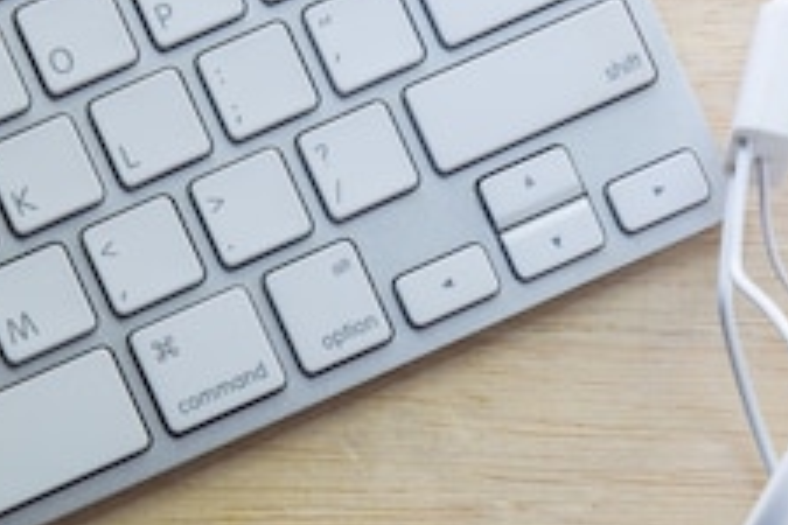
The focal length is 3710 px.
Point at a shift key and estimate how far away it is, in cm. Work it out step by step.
Pixel: (530, 85)
Edges: (422, 134), (639, 36)
Size in the image = √((639 − 422)² + (134 − 36)²) = 238 px
Actual size ≈ 3.8 cm
Depth = focal length × actual size / size in the image = 3710 × 3.8 / 238 = 59.2 cm
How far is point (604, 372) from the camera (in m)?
0.61
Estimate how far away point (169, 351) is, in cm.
59.3
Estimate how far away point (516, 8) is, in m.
0.60
